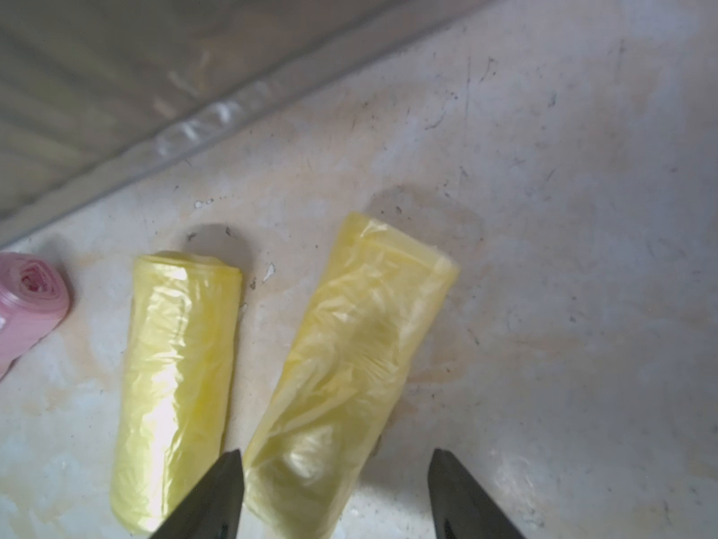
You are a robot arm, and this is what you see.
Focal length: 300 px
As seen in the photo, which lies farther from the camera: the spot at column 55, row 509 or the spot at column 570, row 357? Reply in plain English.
Comparing the spot at column 570, row 357 and the spot at column 55, row 509, the more distant object is the spot at column 55, row 509.
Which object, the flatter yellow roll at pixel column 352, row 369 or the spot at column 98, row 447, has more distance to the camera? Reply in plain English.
Of the pair the flatter yellow roll at pixel column 352, row 369 and the spot at column 98, row 447, the one farther out is the spot at column 98, row 447.
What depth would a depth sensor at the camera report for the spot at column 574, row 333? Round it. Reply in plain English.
From the look of it, the spot at column 574, row 333 is 11 centimeters from the camera.
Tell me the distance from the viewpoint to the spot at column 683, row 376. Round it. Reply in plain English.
From the viewpoint of this photo, the spot at column 683, row 376 is 10 centimeters away.
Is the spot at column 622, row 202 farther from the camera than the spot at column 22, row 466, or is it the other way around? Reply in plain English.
Of the spot at column 622, row 202 and the spot at column 22, row 466, the one with the larger depth is the spot at column 22, row 466.
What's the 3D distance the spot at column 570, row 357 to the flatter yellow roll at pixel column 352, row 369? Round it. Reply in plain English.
The straight-line distance between the spot at column 570, row 357 and the flatter yellow roll at pixel column 352, row 369 is 7 centimeters.
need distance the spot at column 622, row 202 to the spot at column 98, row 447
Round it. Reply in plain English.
A straight line from the spot at column 622, row 202 to the spot at column 98, row 447 would be 24 centimeters long.
